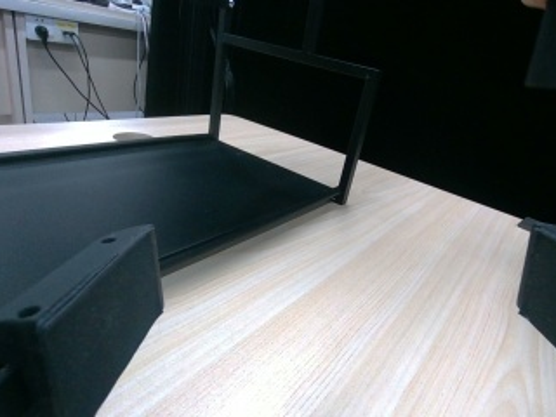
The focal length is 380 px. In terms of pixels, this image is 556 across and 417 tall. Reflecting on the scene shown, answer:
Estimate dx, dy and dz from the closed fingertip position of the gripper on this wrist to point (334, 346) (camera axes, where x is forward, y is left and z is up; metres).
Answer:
(0.100, -0.013, -0.071)

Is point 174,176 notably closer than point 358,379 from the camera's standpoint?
No

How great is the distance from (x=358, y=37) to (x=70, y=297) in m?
1.17

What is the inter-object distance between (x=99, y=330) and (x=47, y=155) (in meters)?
0.36

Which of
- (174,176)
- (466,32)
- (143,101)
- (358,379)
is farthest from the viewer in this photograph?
(143,101)

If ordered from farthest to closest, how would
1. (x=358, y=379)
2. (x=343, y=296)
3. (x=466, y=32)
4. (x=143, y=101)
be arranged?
1. (x=143, y=101)
2. (x=466, y=32)
3. (x=343, y=296)
4. (x=358, y=379)

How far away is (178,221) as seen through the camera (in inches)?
12.05

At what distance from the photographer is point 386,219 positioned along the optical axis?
0.39 meters

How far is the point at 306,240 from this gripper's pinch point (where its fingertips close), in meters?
0.21

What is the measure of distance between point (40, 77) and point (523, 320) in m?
1.74

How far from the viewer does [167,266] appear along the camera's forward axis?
24.5cm

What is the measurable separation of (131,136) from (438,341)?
42.9 cm

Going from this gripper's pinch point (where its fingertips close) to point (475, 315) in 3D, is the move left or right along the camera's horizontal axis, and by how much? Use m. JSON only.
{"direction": "right", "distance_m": 0.123}

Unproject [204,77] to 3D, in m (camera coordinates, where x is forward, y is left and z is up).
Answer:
(1.420, 0.270, 0.484)

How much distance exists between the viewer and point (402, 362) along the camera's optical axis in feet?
0.68

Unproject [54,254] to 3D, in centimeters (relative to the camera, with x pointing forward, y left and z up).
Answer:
(24.6, 13.8, -2.9)

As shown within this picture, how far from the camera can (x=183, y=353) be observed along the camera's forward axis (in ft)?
0.63

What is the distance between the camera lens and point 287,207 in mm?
349

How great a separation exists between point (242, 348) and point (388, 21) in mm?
1050

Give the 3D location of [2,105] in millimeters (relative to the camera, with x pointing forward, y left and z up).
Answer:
(1444, 992, 374)

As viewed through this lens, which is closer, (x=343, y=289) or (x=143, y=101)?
(x=343, y=289)

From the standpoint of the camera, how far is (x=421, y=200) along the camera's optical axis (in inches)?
18.39

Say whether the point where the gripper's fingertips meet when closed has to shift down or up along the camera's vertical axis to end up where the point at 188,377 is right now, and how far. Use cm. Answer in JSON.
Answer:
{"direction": "down", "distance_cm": 7.1}

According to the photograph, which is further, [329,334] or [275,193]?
[275,193]

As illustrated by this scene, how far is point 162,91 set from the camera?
1456mm

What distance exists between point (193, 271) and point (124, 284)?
17.4 centimetres

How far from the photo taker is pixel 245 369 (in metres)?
0.19
